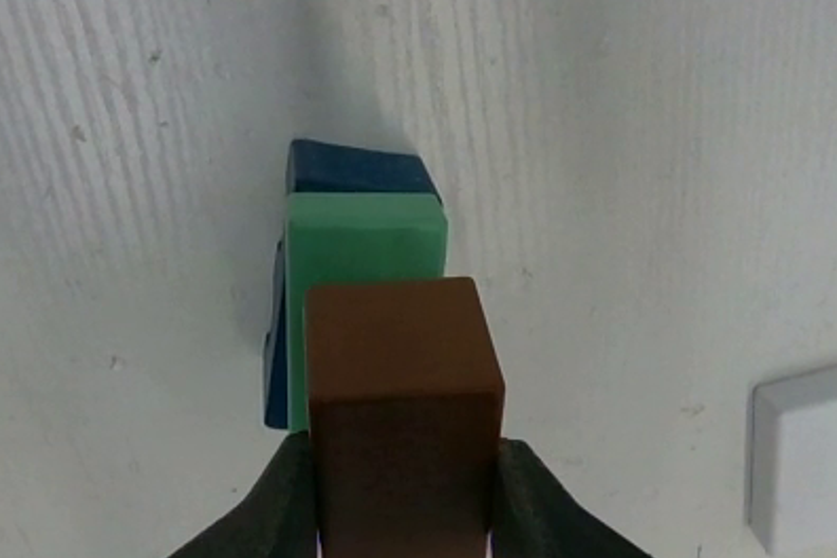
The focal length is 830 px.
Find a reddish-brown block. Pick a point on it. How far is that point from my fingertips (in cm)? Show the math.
Where the fingertips would meet: at (414, 436), depth ≈ 14.9 cm
Reddish-brown block: at (402, 366), depth ≈ 12.7 cm
Forward = object depth − fingertip depth = 12.7 − 14.9 = -2.2 cm
Right of the fingertips ≈ -0.2 cm
Down from the fingertips ≈ -1.3 cm
Distance = √(forward² + right² + down²) = √((-2.2)² + (-0.2)² + (-1.3)²) = 2.6 cm
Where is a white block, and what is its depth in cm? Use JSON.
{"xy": [812, 419], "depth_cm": 23.6}
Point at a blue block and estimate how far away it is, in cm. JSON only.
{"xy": [318, 165], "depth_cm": 17.1}
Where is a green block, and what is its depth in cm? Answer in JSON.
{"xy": [347, 237], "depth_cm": 15.2}
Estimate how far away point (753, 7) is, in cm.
18.6
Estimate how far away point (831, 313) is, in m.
0.231
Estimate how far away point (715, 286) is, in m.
0.221
